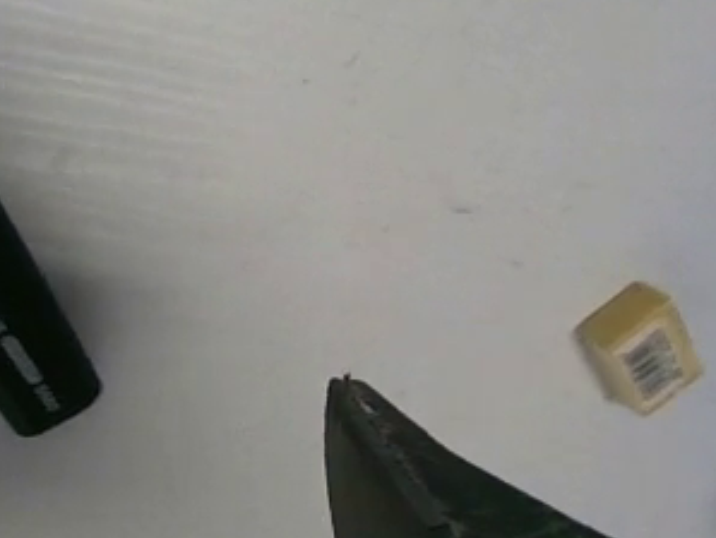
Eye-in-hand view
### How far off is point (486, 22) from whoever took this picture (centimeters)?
23.1 centimeters.

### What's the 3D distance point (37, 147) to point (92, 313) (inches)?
1.7 inches.

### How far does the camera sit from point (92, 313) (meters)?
0.217 meters.

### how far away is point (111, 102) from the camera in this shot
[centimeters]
20.0 centimeters.

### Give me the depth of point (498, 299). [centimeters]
26.5 centimeters.

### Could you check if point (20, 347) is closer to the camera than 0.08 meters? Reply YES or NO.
NO.

